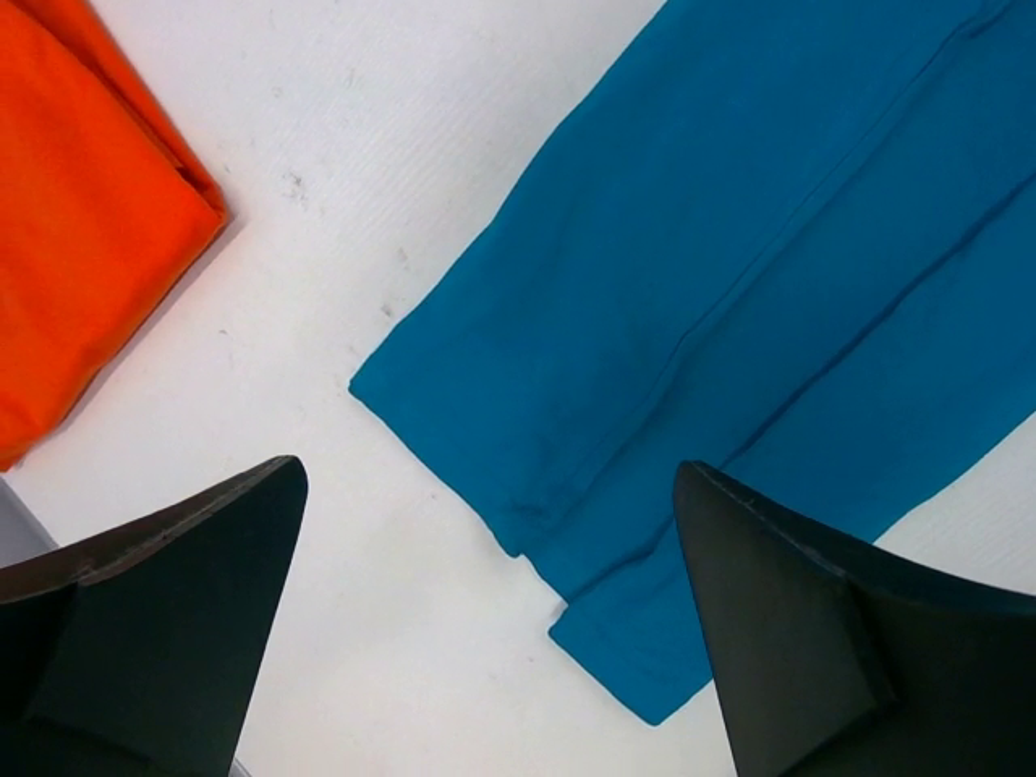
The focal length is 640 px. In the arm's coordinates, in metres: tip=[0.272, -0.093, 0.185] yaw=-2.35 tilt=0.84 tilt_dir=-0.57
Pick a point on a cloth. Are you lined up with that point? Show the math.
Cloth: at (753, 267)
Spot straight below the gripper: (579, 411)
Error right in the picture ≈ 0.078 m
Error up in the picture ≈ 0.067 m
Picture right, in the arm's axes = (cos(yaw), sin(yaw)) = (cos(-2.35), sin(-2.35)) = (-0.703, -0.711)
Picture up, in the arm's axes = (-sin(yaw), cos(yaw)) = (0.711, -0.703)
Move = error right * picture right + error up * picture up = 0.078 * (-0.703, -0.711) + 0.067 * (0.711, -0.703) = (-0.007, -0.103) m
Goal = tip + move = (0.272, -0.093) + (-0.007, -0.103) = (0.265, -0.196) m
Distance to move = sqrt((-0.007)^2 + (-0.103)^2) = 0.103 m
Lined up (within 0.02 m)? 0.103 >= 0.02, so no
